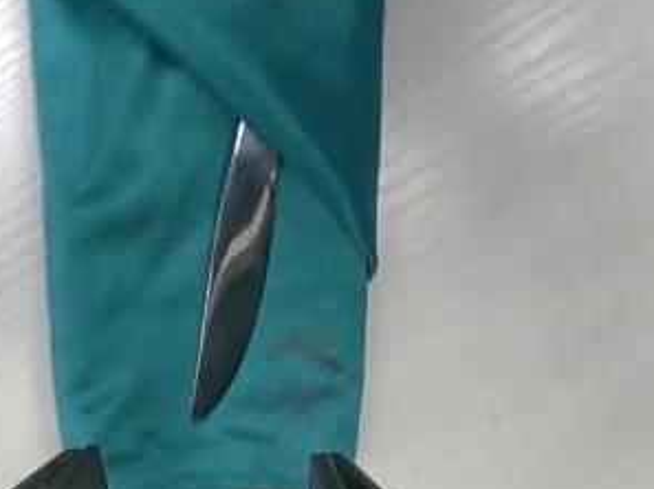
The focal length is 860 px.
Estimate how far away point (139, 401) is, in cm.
24.7
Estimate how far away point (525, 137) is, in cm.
24.5
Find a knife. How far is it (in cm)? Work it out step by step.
Pixel: (232, 274)
Opposite edges: (221, 398), (256, 134)
Span in the image = √((256 - 221)² + (398 - 134)²) = 266 px
True span ≈ 7.7 cm
Distance from the camera = focal length · true span / span in the image = 860 · 7.7 / 266 = 24.9 cm
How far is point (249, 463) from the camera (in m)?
0.264
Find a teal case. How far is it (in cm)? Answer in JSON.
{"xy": [199, 31], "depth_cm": 20.5}
